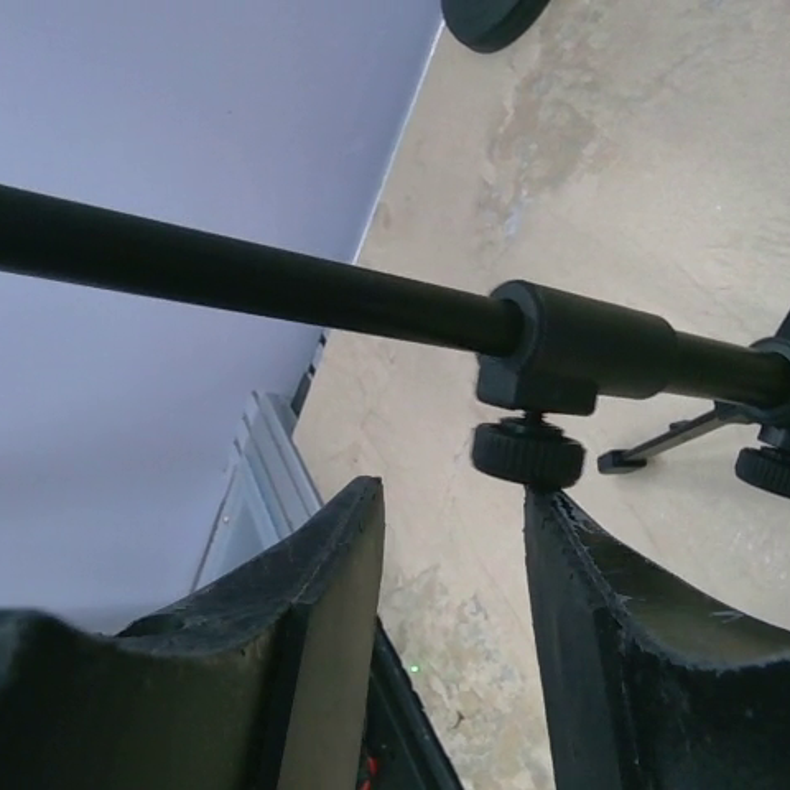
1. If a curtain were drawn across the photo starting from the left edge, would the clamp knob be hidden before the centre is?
No.
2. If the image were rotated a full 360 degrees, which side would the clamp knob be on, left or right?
Right.
